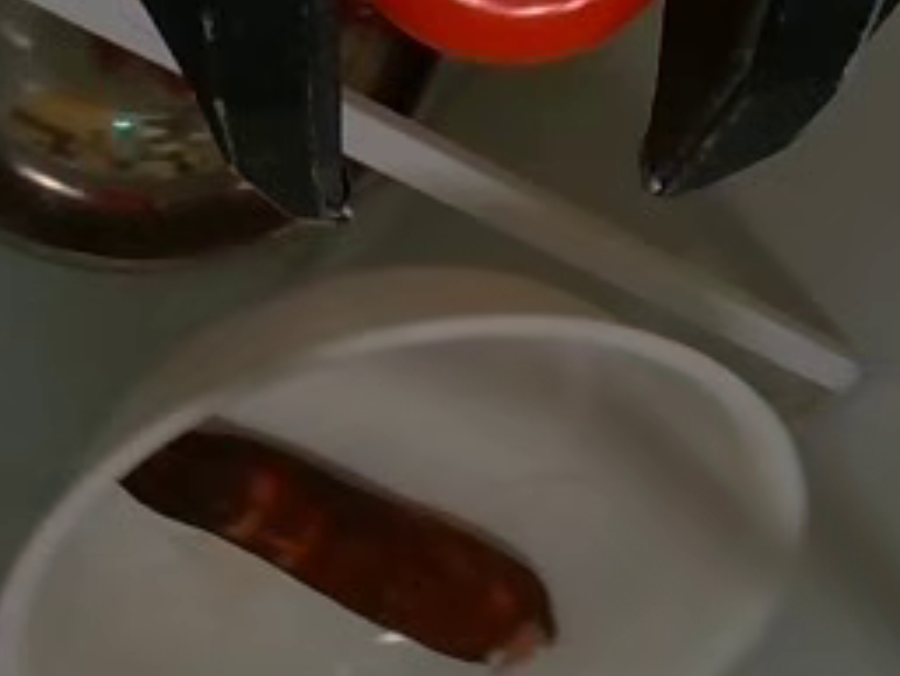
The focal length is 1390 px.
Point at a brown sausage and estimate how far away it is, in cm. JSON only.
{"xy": [428, 583], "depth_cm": 29.2}
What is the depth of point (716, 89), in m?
0.091
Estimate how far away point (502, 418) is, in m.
0.283
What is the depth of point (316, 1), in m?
0.083
